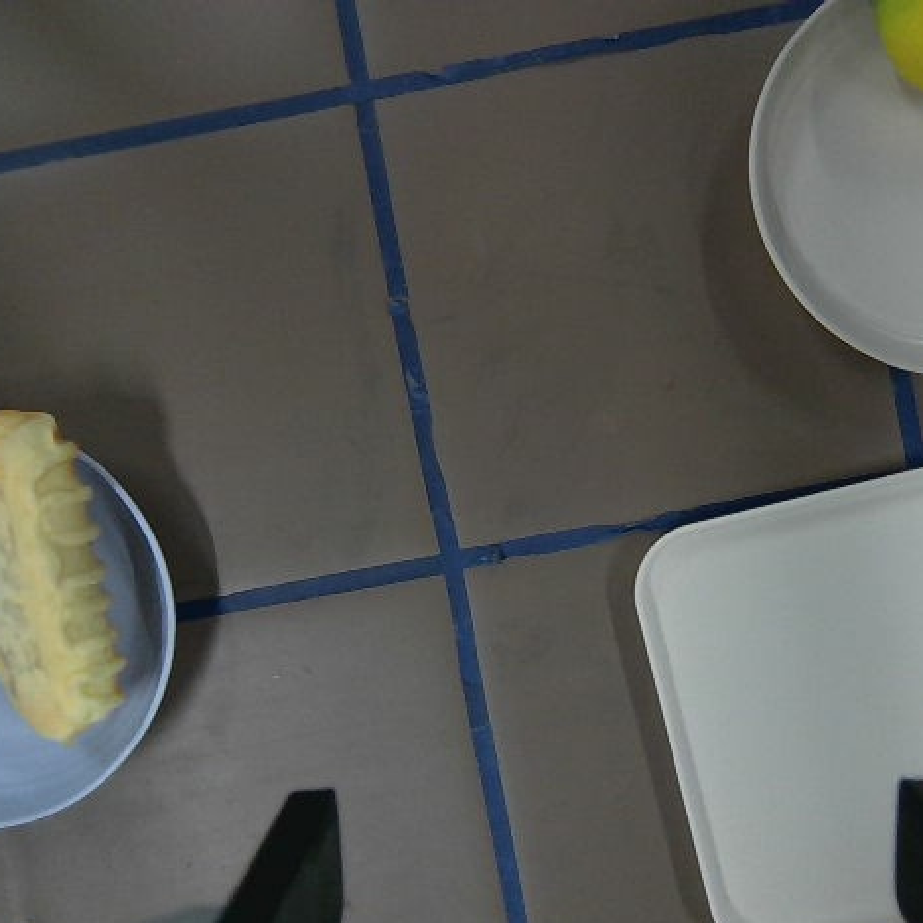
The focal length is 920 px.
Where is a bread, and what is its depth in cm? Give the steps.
Pixel: (24, 533)
Edge pixels: (0, 410), (69, 740)
Span in the image = √((69 - 0)² + (740 - 410)²) = 337 px
True span ≈ 15.4 cm
Depth = focal length × true span / span in the image = 920 × 15.4 / 337 = 42.0 cm
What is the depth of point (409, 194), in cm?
45.8
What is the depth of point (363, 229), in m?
0.46
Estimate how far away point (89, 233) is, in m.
0.46
